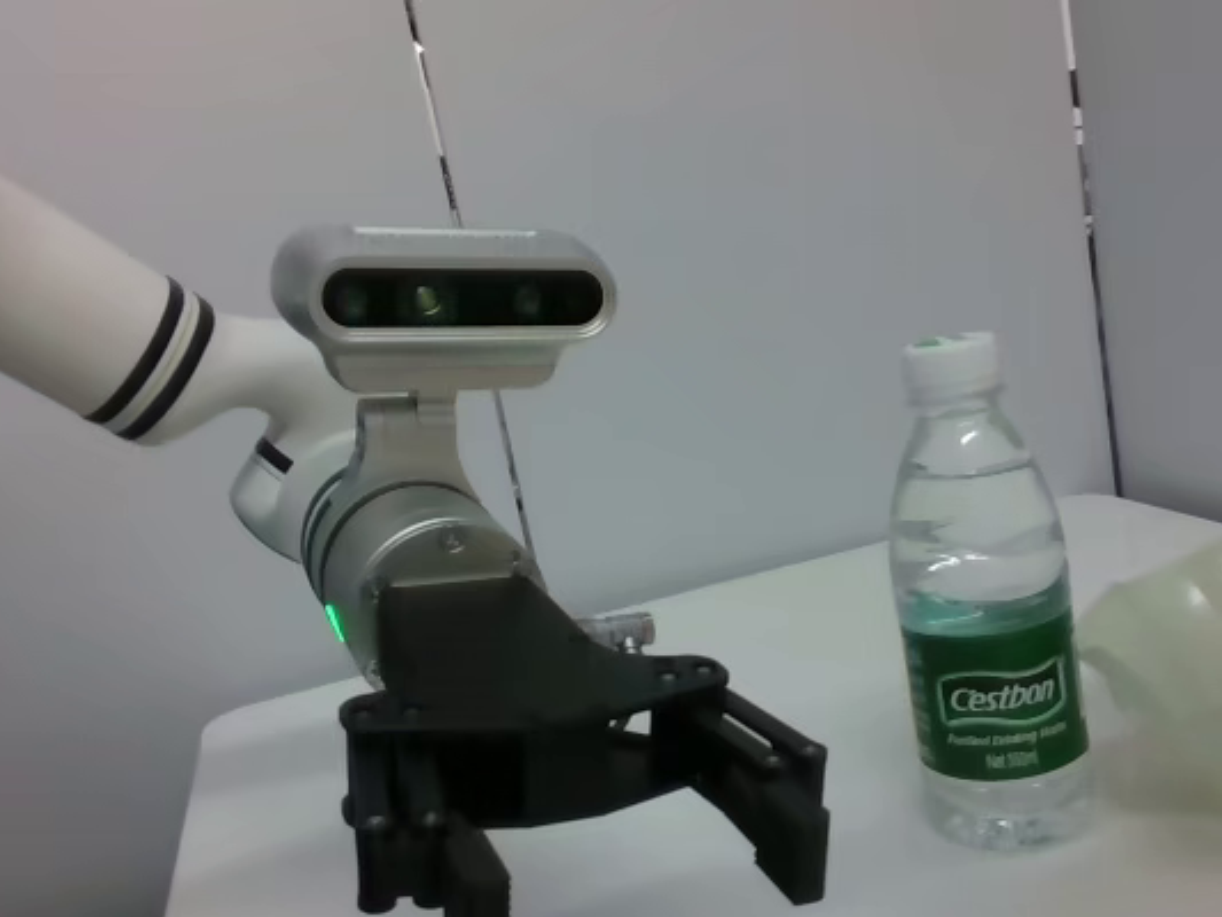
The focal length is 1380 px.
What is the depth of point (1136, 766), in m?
0.536
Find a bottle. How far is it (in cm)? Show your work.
Pixel: (980, 571)
Opposite edges: (951, 338), (1015, 849)
Span in pixels = sqrt((1015 - 951)^2 + (849 - 338)^2) = 515 px
Actual span ≈ 17.7 cm
Depth = focal length * actual span / span in pixels = 1380 * 17.7 / 515 = 47.4 cm
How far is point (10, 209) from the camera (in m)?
0.458
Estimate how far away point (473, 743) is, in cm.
32.1
